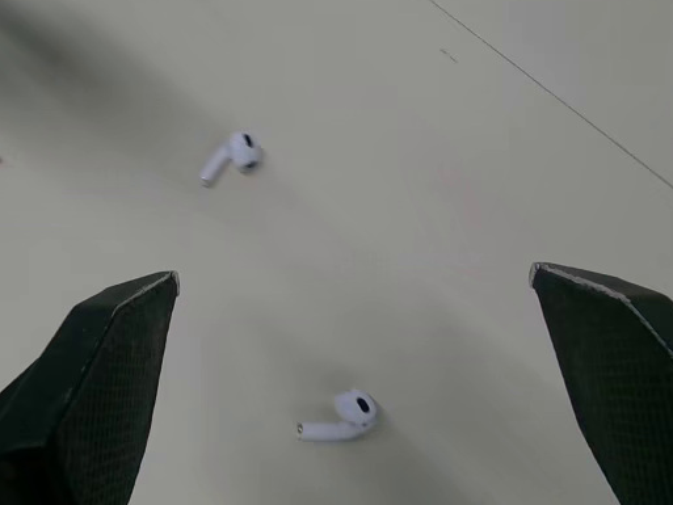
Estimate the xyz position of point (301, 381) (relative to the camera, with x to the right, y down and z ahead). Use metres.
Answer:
(-0.014, 0.049, 0.196)

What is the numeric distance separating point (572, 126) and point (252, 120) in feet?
0.529

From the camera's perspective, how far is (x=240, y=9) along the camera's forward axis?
0.846 ft

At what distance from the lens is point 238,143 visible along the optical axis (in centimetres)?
22.6

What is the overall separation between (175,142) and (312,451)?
145 millimetres

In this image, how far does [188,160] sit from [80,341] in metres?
0.173

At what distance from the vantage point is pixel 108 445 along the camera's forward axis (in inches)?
2.67

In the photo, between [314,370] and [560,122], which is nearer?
[314,370]

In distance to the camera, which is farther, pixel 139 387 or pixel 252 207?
pixel 252 207

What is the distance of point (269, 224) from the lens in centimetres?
22.2

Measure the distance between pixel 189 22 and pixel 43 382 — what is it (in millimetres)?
235

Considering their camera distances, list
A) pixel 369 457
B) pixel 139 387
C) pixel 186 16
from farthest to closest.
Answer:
1. pixel 186 16
2. pixel 369 457
3. pixel 139 387

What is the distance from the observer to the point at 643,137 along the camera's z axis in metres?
0.265

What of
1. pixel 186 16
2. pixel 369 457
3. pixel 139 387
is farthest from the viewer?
pixel 186 16

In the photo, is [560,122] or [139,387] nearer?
[139,387]

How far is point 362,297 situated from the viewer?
21.2 cm

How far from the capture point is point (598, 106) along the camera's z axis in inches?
10.56

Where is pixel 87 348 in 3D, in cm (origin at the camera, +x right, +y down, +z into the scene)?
(-3.2, 1.2, 6.6)

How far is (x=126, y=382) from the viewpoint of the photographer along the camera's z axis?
0.075 metres

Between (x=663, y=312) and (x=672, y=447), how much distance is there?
1.8cm

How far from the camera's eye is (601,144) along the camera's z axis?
261mm

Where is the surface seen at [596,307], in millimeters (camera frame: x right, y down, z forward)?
(41, 9, 82)

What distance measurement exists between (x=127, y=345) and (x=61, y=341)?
0.010m
